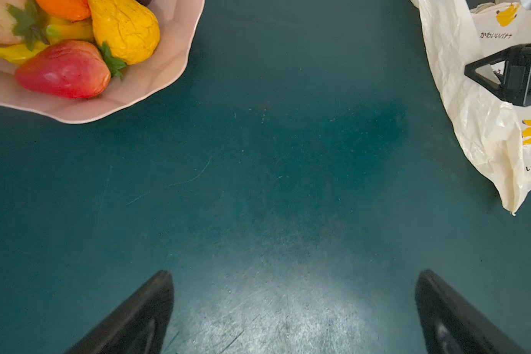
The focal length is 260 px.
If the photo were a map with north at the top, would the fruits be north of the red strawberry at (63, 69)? Yes
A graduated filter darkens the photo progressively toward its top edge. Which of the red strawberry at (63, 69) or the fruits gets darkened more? The fruits
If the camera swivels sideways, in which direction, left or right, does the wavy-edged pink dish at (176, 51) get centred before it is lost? Left
